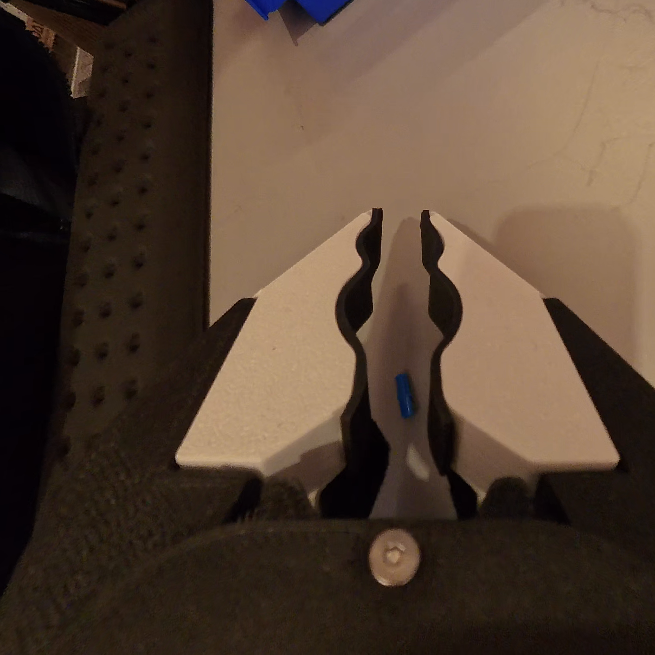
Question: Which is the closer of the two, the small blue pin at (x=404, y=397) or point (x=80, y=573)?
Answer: Point (x=80, y=573)

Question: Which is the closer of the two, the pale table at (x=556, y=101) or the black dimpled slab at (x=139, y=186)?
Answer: The pale table

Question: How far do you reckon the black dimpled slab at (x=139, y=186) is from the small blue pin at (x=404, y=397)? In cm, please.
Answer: 18.9 centimeters

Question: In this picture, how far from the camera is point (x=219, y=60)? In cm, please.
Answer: 26.7 centimeters

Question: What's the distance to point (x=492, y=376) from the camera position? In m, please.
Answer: 0.075 meters

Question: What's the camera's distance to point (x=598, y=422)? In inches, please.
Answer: 2.6 inches

